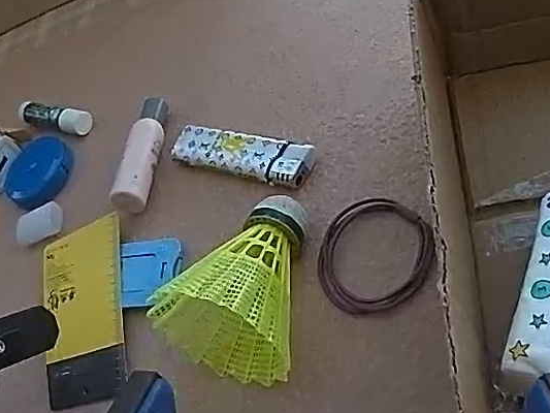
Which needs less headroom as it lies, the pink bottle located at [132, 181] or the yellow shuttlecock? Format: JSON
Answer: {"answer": "pink bottle"}
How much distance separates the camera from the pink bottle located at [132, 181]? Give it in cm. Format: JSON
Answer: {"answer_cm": 32.1}
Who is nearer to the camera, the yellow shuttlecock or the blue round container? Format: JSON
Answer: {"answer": "yellow shuttlecock"}
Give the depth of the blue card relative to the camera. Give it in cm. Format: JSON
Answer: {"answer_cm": 30.6}
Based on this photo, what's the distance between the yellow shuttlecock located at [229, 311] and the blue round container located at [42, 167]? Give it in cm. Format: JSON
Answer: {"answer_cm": 21.0}
